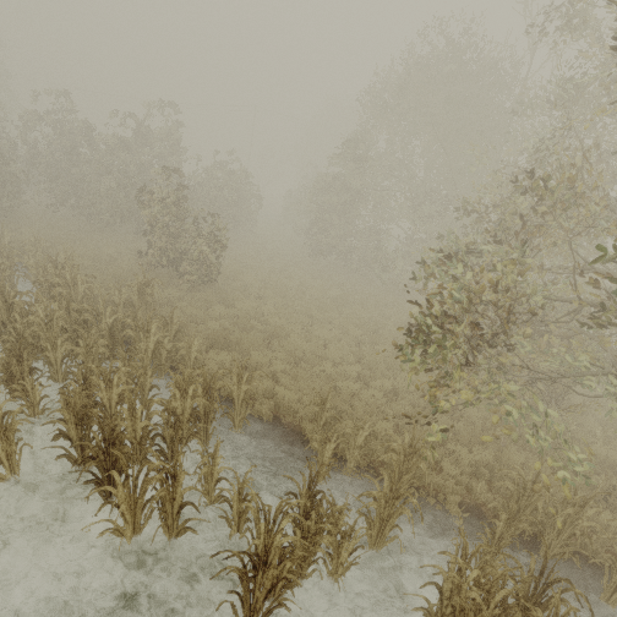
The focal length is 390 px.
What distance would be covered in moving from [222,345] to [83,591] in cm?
732

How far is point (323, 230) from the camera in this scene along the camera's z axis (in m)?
22.5

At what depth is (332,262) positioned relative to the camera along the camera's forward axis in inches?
941

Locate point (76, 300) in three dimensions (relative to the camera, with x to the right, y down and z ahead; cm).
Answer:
(-663, -22, 1078)

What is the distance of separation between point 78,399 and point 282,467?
4.03 m

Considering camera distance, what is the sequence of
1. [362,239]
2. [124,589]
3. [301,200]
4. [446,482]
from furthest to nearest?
[301,200] > [362,239] > [446,482] > [124,589]

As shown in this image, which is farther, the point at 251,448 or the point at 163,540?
the point at 251,448

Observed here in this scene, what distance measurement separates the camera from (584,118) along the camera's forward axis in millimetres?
11699

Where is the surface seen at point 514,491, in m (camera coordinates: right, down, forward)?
(3.37, 3.01, 6.59)

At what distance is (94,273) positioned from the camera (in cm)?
1484

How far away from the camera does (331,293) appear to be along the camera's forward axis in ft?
60.5

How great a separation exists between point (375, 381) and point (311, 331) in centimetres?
344

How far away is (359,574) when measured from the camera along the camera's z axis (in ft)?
19.6

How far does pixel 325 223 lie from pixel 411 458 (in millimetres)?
17915

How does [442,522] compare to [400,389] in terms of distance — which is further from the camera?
[400,389]

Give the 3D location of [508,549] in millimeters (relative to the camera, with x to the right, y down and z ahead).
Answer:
(3414, 4138, 6866)

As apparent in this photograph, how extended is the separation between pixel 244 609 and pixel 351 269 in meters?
20.5

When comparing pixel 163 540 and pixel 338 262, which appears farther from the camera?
pixel 338 262

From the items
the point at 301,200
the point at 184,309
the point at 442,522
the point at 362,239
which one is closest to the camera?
the point at 442,522

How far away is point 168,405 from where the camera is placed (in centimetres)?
687

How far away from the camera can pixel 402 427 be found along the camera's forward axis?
941 cm

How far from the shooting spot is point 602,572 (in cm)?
678
